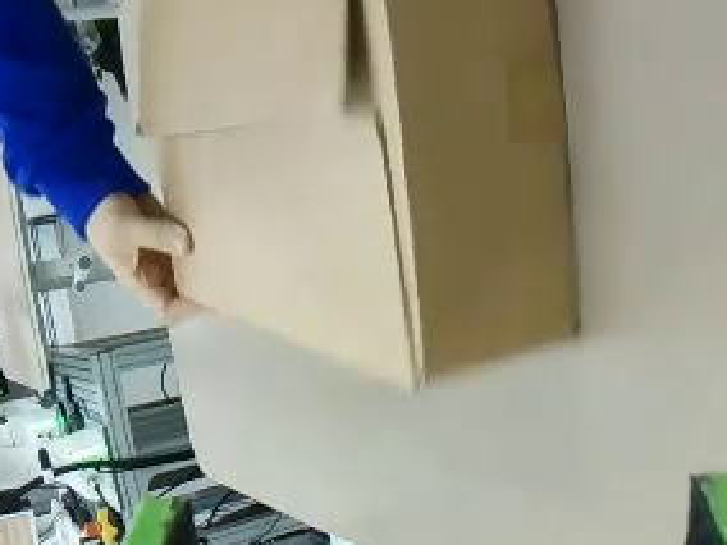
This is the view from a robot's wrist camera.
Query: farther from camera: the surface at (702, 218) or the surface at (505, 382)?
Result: The surface at (505, 382)
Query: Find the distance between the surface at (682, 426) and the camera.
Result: Around 41.4 cm
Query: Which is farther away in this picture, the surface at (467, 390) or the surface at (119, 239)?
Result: The surface at (119, 239)
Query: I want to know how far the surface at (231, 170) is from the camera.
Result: Around 58.5 cm
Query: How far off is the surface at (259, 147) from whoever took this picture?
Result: Around 53.9 cm
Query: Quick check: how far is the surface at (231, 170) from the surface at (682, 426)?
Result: Around 32.1 cm
